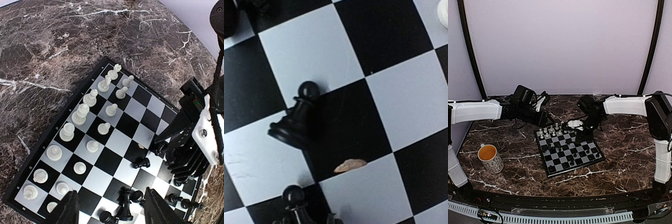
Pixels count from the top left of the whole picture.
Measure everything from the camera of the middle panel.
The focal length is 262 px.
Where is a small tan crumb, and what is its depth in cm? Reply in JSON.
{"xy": [350, 163], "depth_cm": 9.9}
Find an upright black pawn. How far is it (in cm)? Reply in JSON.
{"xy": [300, 219], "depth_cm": 8.6}
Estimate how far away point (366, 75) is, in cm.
9.8
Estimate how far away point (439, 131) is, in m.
0.10
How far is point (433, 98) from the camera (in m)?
0.10
